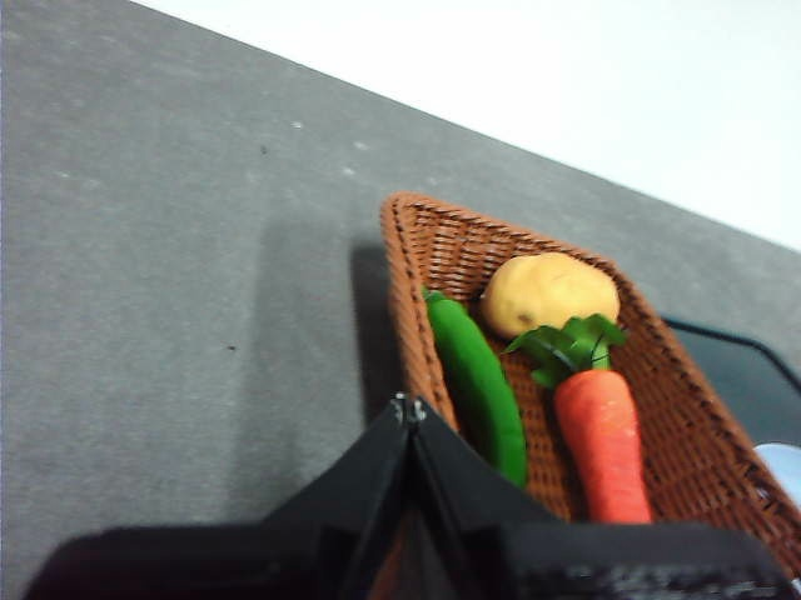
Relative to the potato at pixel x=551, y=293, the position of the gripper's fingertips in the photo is lower.
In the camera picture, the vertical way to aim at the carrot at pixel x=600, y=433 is down.
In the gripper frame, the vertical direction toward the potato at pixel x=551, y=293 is down.
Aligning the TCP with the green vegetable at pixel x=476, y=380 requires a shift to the right.
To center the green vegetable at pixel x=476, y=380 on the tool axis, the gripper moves 3.4 cm right and 6.8 cm down.
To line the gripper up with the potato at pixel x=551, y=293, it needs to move 8.6 cm right.
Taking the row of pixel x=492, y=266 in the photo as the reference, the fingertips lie below it.
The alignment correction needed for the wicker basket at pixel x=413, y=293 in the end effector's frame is 0.2 cm right and 2.3 cm down.
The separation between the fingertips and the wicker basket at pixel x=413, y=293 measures 15.1 cm.
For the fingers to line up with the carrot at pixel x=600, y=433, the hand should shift 9.6 cm right.
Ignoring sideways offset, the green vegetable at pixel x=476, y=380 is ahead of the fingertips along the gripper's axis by 14.2 cm.
